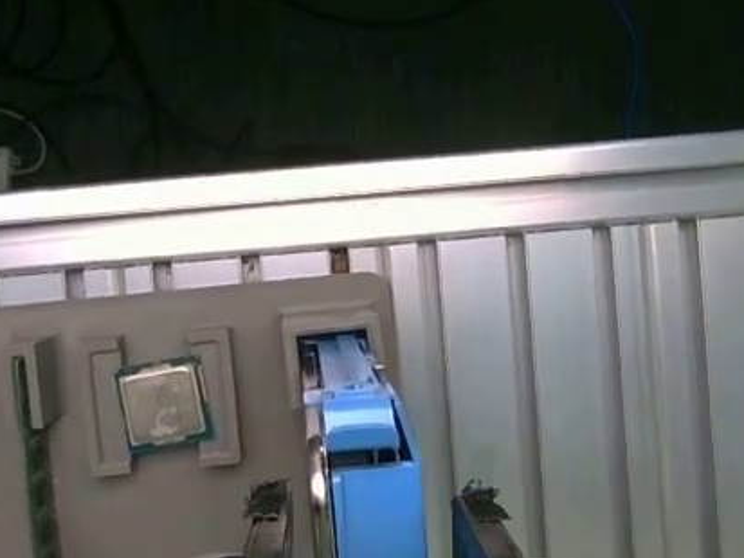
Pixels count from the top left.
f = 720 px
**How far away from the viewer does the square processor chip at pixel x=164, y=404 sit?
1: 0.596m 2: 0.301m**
2

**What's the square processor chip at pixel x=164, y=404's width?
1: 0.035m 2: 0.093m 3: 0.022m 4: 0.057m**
1

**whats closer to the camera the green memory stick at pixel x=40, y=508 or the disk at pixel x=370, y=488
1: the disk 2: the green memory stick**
1

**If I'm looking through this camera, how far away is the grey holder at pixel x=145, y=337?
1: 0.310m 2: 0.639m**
1

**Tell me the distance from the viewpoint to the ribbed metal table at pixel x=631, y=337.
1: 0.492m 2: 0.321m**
2

